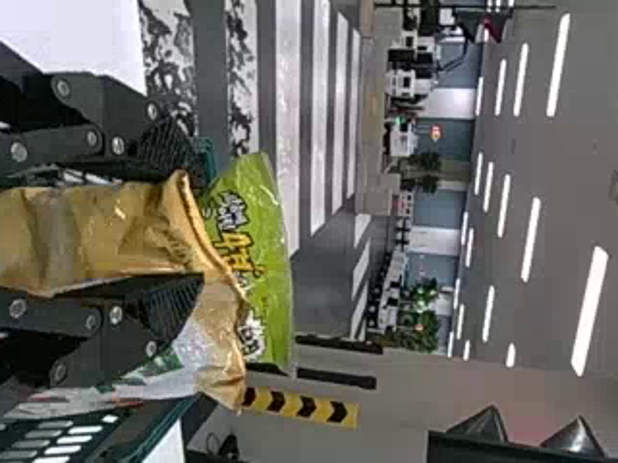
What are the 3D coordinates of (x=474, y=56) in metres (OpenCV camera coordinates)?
(5.321, -5.641, 13.085)

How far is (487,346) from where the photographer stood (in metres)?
8.367

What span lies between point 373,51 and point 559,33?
8.544ft

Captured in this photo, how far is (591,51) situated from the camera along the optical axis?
166.43 inches

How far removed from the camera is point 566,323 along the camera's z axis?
14.075ft

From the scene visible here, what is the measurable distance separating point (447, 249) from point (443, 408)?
13.030m

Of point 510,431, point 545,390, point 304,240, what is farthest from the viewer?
point 304,240

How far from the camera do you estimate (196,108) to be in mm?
1987

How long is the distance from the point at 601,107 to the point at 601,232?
126.8 cm

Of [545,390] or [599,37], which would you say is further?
[599,37]

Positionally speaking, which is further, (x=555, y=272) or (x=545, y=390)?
(x=555, y=272)

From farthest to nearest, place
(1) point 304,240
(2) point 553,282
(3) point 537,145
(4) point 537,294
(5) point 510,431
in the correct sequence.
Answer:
(3) point 537,145, (4) point 537,294, (2) point 553,282, (1) point 304,240, (5) point 510,431

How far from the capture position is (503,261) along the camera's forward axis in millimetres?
7776

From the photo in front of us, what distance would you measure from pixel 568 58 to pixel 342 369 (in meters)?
4.774

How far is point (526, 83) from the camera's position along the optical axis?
23.415 ft

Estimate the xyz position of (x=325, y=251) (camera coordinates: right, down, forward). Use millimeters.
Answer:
(199, 236, 4892)

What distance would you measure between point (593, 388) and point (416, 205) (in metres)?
12.652

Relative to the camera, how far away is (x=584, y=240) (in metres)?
4.019

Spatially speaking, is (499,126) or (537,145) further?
(499,126)

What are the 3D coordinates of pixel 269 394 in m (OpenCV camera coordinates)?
(-0.237, 0.996, 2.574)

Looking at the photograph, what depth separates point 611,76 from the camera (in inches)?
146.27

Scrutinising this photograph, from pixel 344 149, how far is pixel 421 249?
10.468m

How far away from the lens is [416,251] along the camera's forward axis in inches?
597.30
